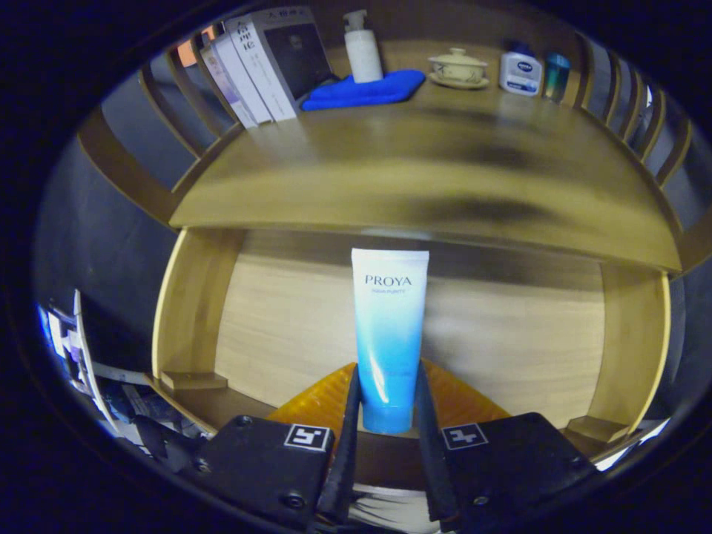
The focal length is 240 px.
Which is nearer in depth, the spot at pixel [294, 152] or the spot at pixel [234, 314]?
[1] the spot at pixel [294, 152] [2] the spot at pixel [234, 314]
-> 1
Which object has the greater depth, the spot at pixel [311, 383] or the spot at pixel [287, 206]?
[1] the spot at pixel [311, 383] [2] the spot at pixel [287, 206]
-> 1
What's the distance from my viewpoint to the spot at pixel [237, 352]?
[1] 26 centimeters [2] 16 centimeters
-> 1
